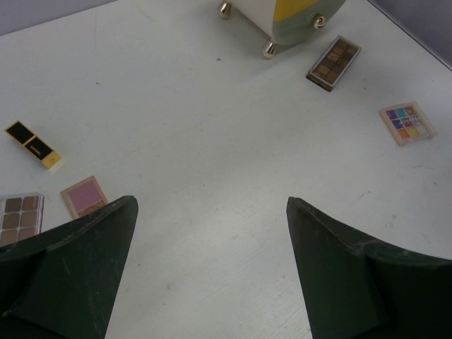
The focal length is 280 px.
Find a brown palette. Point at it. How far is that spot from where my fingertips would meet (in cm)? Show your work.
Where the fingertips would meet: at (210, 203), depth ≈ 14.9 cm
Brown palette: at (328, 70), depth ≈ 49.5 cm
Forward = object depth - fingertip depth = 49.5 - 14.9 = 34.6 cm
Right of the fingertips ≈ 19.9 cm
Down from the fingertips ≈ -20.0 cm
Distance = sqrt(forward^2 + right^2 + down^2) = sqrt(34.6^2 + 19.9^2 + (-20.0)^2) = 44.6 cm
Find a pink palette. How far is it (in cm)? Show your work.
Location: (83, 198)
Edges: (67, 206), (100, 189)
Size in the image = sqrt((100 - 67)^2 + (206 - 189)^2) = 37 px
Real size ≈ 4.6 cm
Distance from the camera = focal length * real size / size in the image = 280 * 4.6 / 37 = 34.8 cm
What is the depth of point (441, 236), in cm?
39.4
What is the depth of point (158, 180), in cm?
38.7
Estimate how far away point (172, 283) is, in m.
0.336
